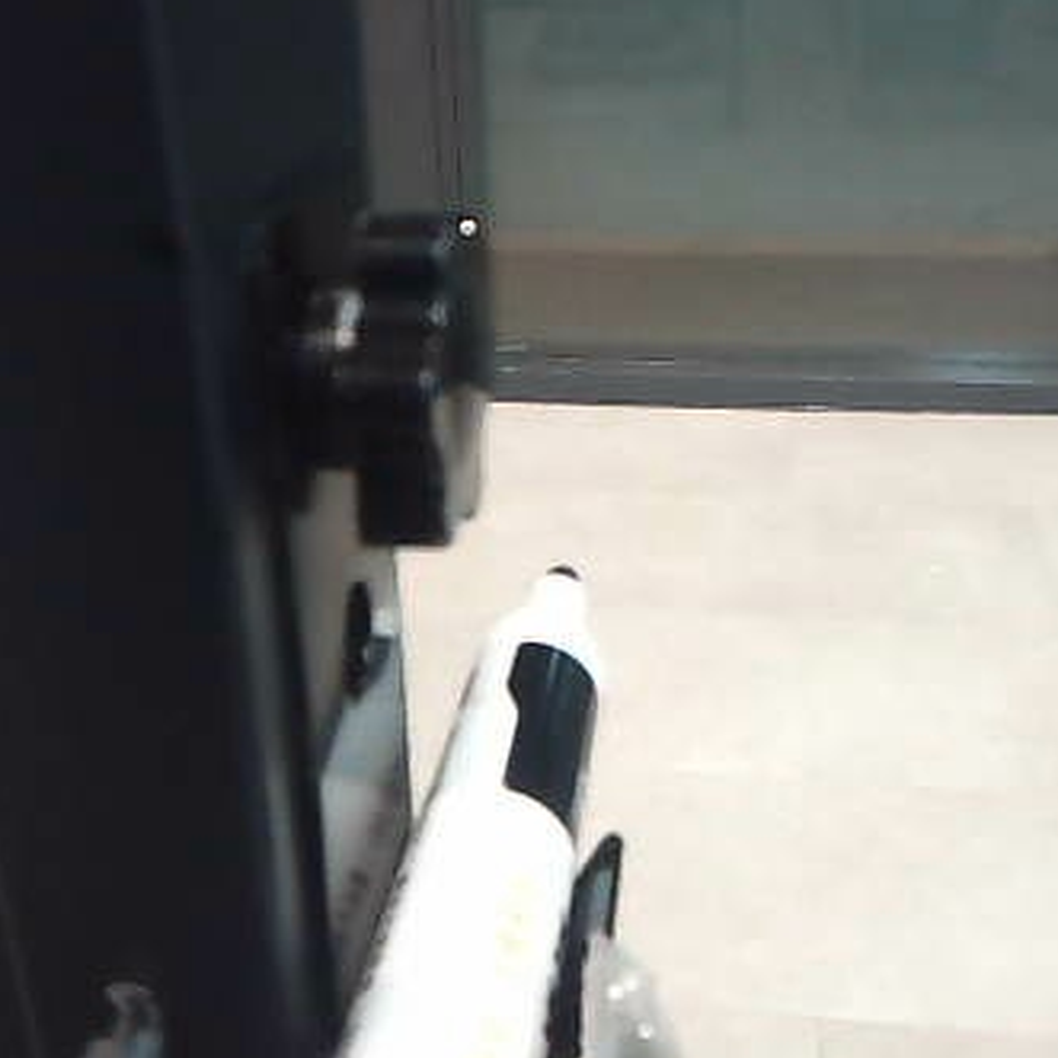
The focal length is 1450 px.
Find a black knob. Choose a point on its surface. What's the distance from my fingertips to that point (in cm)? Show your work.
Where the fingertips would meet: pixel (377, 1040), depth ≈ 9.6 cm
Black knob: pixel (401, 343), depth ≈ 8.8 cm
Forward = object depth - fingertip depth = 8.8 - 9.6 = -0.8 cm
Right of the fingertips ≈ 0.2 cm
Down from the fingertips ≈ -4.5 cm
Straight-line distance = sqrt(forward^2 + right^2 + down^2) = sqrt((-0.8)^2 + 0.2^2 + (-4.5)^2) = 4.6 cm
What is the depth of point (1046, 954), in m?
1.21
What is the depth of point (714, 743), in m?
1.48
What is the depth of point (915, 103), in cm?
200.3
